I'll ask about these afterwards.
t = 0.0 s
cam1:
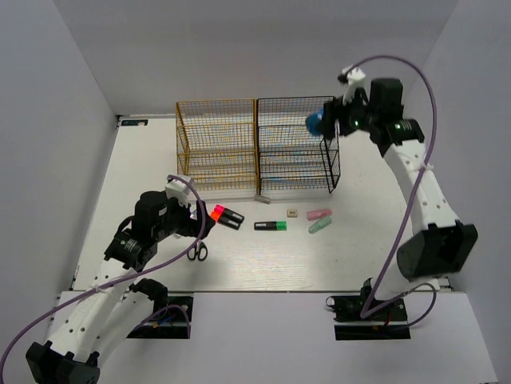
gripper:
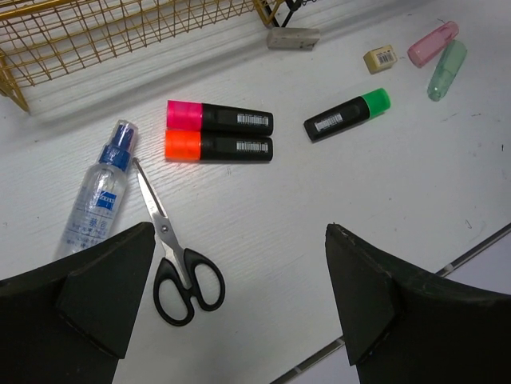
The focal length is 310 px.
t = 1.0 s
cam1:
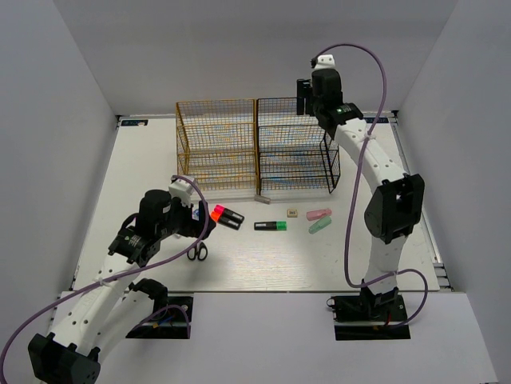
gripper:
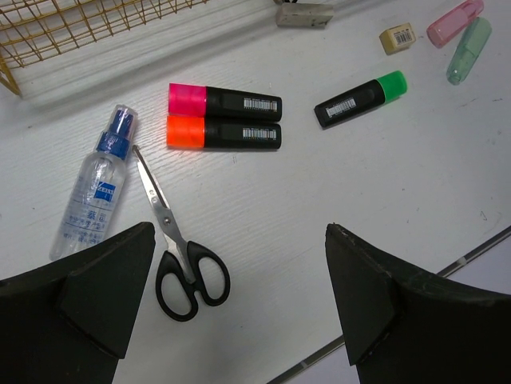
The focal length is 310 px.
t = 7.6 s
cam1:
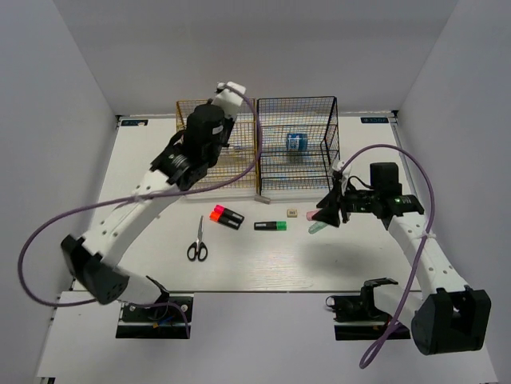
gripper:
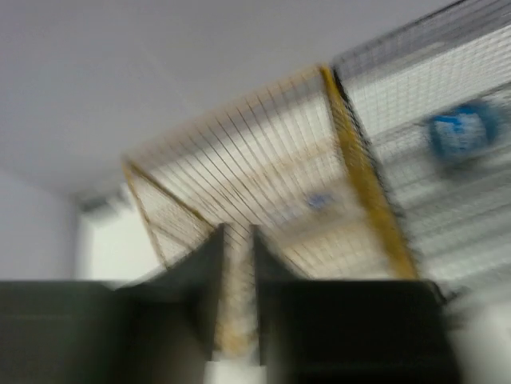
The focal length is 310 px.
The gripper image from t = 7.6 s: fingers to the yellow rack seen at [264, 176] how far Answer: 41.4 cm
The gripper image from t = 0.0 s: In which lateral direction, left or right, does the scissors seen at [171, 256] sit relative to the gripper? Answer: left
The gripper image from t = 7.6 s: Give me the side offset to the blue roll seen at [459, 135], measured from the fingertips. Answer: 26.6 cm to the right
